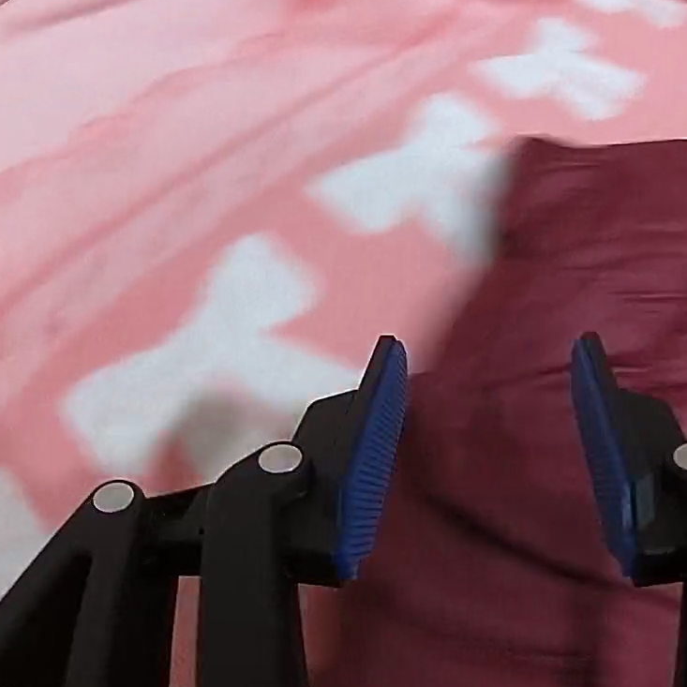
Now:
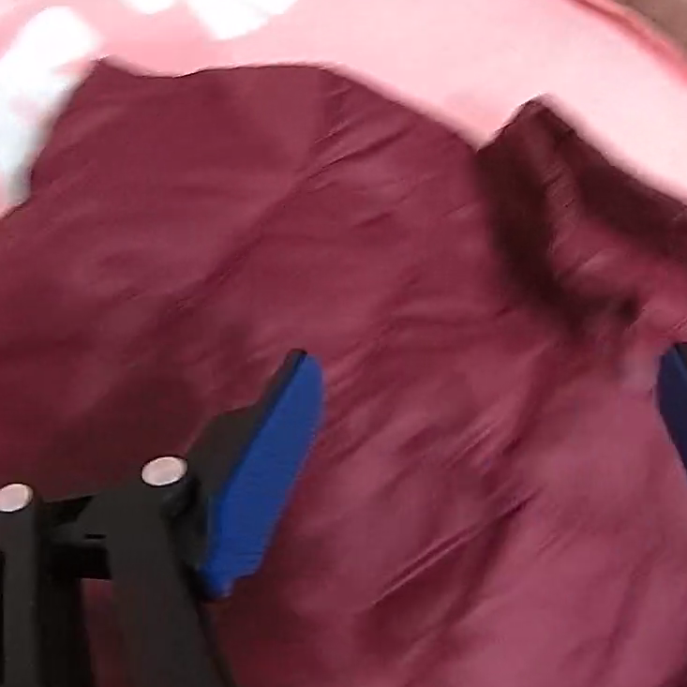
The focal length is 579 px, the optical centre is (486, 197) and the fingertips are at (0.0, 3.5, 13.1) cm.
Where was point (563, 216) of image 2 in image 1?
out of view
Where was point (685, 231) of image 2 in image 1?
out of view
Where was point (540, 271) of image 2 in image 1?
out of view
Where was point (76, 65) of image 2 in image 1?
[489, 142]
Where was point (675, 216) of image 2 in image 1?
out of view
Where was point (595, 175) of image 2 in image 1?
out of view
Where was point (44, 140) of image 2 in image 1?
[490, 205]
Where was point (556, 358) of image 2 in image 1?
out of view
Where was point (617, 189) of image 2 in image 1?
out of view
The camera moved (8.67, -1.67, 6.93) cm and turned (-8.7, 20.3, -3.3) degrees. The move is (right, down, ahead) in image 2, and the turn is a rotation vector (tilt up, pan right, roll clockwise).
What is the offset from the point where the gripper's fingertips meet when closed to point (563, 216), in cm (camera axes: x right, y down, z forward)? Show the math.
In image 1: out of view, so can't triangulate
Depth by eye ≈ 25.1 cm
Right of the camera = (x − centre x) × depth ÷ focal length = (563 − 486) × 25.1 ÷ 579 = 3.3 cm
Down from the camera = (y − centre y) × depth ÷ focal length = (216 − 197) × 25.1 ÷ 579 = 0.8 cm
From the fingertips = (right, down, depth) − fingertips = (3.3, 0.8, 25.1) − (0.0, 3.5, 13.1) = (3.3, -2.7, 12.0) cm
Would the fingertips close on that exact spot? no
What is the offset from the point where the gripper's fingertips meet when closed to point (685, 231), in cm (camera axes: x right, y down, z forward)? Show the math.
In image 1: out of view, so can't triangulate
Depth by eye ≈ 31.0 cm
Right of the camera ≈ 11.1 cm
Down from the camera ≈ 1.9 cm
From the fingertips = (right, down, depth) − fingertips = (11.1, 1.9, 31.0) − (0.0, 3.5, 13.1) = (11.1, -1.6, 17.9) cm
Would the fingertips close on that exact spot? no
